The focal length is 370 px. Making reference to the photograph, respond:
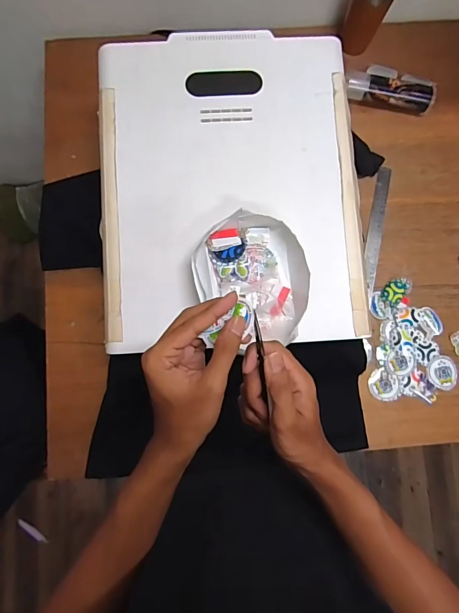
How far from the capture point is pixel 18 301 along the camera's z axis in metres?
1.592

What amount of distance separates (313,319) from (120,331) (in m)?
0.291

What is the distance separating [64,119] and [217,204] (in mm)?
436

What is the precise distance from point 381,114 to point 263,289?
525 mm

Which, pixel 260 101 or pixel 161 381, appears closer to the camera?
pixel 161 381

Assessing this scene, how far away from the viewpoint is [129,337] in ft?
1.827

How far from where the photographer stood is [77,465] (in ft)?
2.223

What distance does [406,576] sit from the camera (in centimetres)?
35.4

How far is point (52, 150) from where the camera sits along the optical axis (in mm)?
759

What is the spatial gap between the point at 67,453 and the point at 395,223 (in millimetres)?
772

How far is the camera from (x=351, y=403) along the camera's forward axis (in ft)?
2.276

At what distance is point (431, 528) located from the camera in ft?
4.675

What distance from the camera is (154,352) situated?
32.4cm

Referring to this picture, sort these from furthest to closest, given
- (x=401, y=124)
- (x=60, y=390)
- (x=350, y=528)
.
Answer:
1. (x=401, y=124)
2. (x=60, y=390)
3. (x=350, y=528)

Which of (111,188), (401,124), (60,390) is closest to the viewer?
(111,188)

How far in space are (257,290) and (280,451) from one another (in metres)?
0.257

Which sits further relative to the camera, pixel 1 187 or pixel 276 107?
pixel 1 187

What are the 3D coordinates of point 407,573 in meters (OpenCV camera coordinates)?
(0.168, 0.252, 0.354)

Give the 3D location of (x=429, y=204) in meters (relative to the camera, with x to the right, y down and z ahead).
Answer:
(0.410, -0.208, 0.765)

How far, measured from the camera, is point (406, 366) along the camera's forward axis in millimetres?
720

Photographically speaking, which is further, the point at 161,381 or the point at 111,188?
the point at 111,188

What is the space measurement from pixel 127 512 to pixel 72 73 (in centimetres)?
85.0

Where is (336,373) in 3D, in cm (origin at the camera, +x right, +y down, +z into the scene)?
(19.4, 12.1, 67.4)
